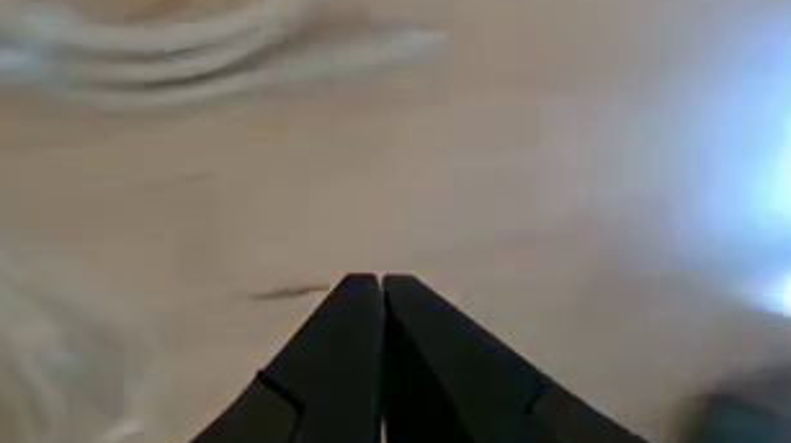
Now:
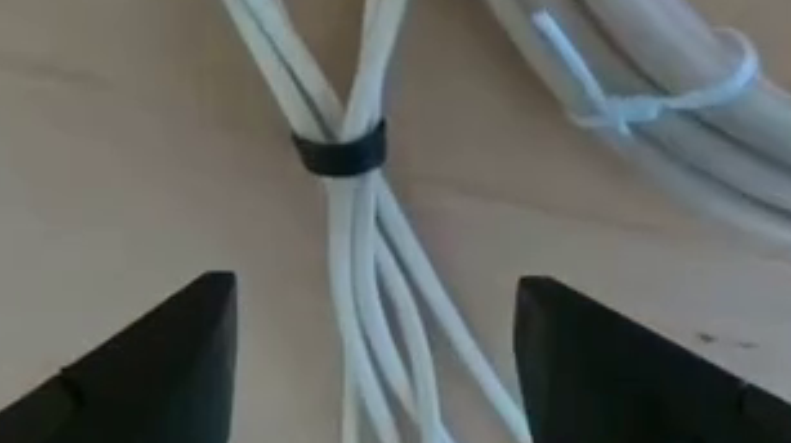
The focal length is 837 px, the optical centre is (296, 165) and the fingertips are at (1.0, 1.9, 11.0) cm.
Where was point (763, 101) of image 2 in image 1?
[92, 28]
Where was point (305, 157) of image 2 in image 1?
out of view
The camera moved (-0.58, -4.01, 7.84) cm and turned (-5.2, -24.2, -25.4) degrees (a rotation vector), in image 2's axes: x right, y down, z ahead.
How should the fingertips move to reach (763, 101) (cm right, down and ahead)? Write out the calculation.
In image 1: (92, 28)
Lens distortion: small
With the camera's turn undone = (92, 28) rotated by (5.2, 24.2, 25.4) degrees = (538, -48)
Disparity in x = 538 - 763 = -225 px
Pixels from centre = 538 - 296 = 242 px
Depth = (focal length * move right - pixels from centre * move ahead) / disparity = (837 * (-0.58) - 242 * 7.84) / (-225) = (-485.46 - 1897.28) / (-225) = -2382.74 / (-225) = 10.6 cm
Right of the camera = (x - centre x) * depth / focal length = (763 - 296) * 10.6 / 837 = 5.9 cm
Down from the camera = (y - centre y) * depth / focal length = (101 - 165) * 10.6 / 837 = -0.8 cm
Offset = (right, down, depth) - fingertips = (5.9, -0.8, 10.6) - (1.0, 1.9, 11.0) = (4.9, -2.7, -0.4) cm
If I closed now, would that point be between the fingertips? no
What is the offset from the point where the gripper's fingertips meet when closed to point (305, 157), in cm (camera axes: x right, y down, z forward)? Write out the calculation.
In image 1: out of view, so can't triangulate
Depth by eye: about 11.6 cm
Right of the camera = (x - centre x) * depth / focal length = (305 - 296) * 11.6 / 837 = 0.1 cm
Down from the camera = (y - centre y) * depth / focal length = (157 - 165) * 11.6 / 837 = -0.1 cm
Offset = (right, down, depth) - fingertips = (0.1, -0.1, 11.6) - (1.0, 1.9, 11.0) = (-0.9, -2.0, 0.6) cm
If I closed now, would that point be between the fingertips? maybe
